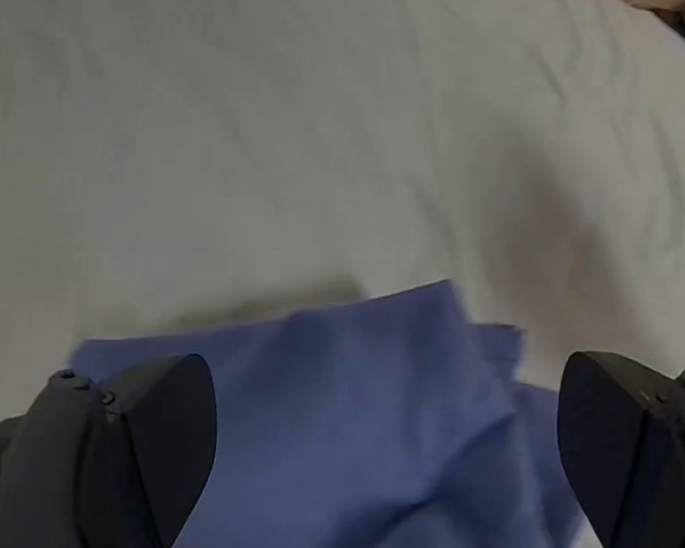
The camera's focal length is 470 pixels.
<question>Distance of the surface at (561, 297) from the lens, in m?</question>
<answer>0.299 m</answer>
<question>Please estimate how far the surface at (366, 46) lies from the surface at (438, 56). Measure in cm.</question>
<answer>6.9 cm</answer>
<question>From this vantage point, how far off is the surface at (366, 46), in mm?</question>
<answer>383 mm</answer>
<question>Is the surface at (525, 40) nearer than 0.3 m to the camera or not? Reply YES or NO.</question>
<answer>NO</answer>
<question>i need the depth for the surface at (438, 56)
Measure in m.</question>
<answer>0.392 m</answer>
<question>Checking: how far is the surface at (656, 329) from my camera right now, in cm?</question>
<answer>29.7 cm</answer>
